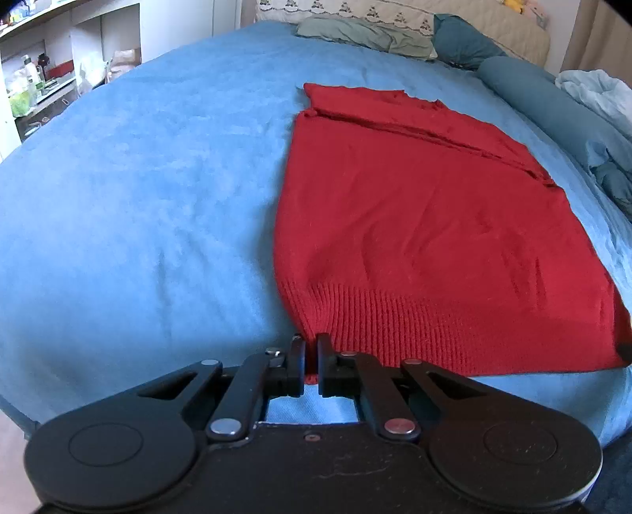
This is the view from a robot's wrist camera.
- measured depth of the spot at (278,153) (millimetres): 290
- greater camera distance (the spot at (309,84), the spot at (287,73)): spot at (287,73)
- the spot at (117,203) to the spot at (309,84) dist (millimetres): 385
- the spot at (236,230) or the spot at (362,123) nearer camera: spot at (236,230)
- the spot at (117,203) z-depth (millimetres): 218
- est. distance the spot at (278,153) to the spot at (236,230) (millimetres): 121
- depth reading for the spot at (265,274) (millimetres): 196
